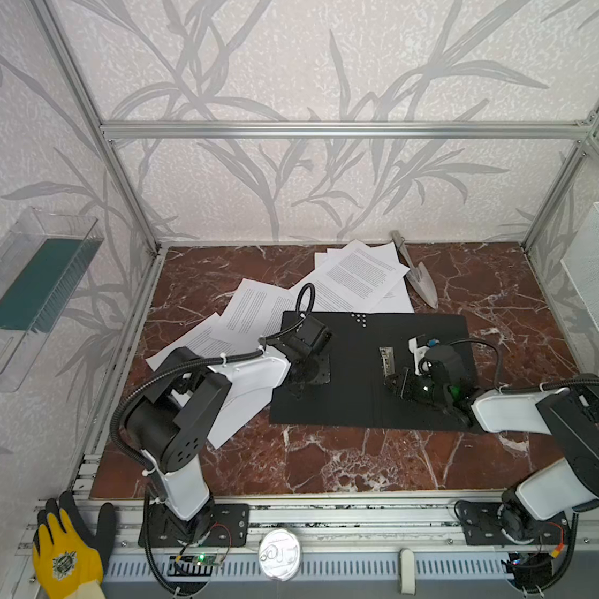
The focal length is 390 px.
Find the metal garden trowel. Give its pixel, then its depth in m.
(417, 273), 1.161 m
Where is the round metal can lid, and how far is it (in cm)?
(279, 552), 68.1 cm
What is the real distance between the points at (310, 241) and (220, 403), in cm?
81.9
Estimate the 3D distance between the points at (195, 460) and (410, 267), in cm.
80.1
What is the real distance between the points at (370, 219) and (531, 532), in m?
0.85
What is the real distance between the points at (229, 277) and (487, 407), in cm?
77.5
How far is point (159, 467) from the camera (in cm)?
52.4
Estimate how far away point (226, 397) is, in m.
0.51
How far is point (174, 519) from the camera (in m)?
0.64
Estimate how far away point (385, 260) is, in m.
1.19
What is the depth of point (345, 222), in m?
1.23
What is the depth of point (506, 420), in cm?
61.6
